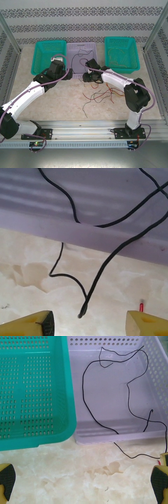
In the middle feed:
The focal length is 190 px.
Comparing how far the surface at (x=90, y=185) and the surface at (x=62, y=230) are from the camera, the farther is the surface at (x=90, y=185).
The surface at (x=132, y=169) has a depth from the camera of 16 cm.
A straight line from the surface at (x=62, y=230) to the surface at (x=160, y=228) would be 10 cm long.
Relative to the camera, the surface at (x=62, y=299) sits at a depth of 18 cm.
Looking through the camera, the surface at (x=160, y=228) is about 16 cm away.
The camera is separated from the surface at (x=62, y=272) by 18 cm.
